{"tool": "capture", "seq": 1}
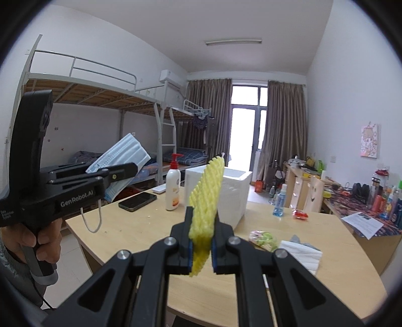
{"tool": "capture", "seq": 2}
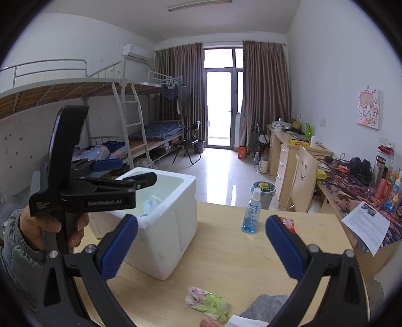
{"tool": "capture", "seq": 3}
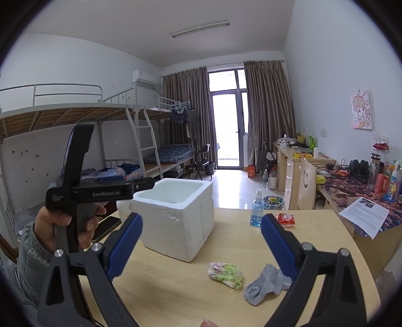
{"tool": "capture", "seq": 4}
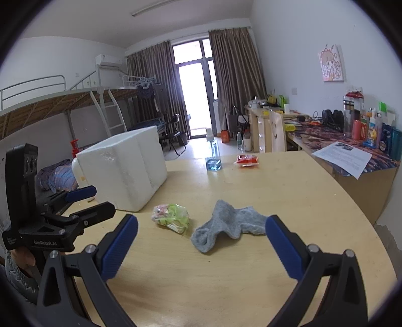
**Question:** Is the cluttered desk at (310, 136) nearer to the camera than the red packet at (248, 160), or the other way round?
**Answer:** the red packet

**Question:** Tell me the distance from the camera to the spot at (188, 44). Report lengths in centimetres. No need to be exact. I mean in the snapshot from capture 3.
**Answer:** approximately 259 cm

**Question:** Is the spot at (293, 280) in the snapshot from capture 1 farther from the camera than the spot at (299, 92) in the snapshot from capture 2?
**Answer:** nope

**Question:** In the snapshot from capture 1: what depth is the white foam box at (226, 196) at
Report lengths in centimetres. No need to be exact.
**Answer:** approximately 40 cm

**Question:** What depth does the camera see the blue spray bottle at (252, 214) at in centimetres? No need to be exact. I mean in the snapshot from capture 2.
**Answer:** approximately 36 cm

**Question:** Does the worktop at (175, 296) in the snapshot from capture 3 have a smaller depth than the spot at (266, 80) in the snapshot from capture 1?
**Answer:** yep

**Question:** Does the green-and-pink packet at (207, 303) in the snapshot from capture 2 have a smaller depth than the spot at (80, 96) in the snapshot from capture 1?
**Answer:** yep

